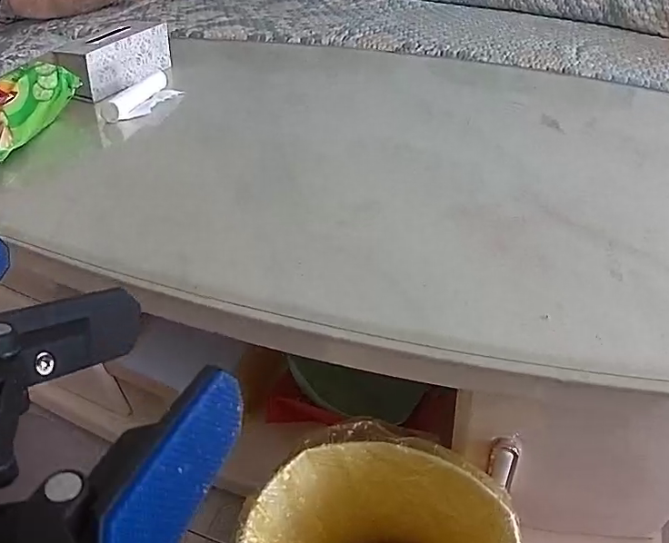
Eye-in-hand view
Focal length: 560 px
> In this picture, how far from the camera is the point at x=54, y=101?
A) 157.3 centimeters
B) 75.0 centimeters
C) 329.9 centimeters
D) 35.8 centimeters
B)
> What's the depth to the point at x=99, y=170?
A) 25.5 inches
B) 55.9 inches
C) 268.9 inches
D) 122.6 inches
A)
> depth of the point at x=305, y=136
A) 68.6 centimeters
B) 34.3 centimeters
A)
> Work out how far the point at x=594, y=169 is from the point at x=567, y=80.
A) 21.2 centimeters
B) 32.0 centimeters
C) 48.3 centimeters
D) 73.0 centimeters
B)
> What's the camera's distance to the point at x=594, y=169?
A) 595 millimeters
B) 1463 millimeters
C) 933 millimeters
A)
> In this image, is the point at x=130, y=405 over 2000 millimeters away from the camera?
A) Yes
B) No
B)
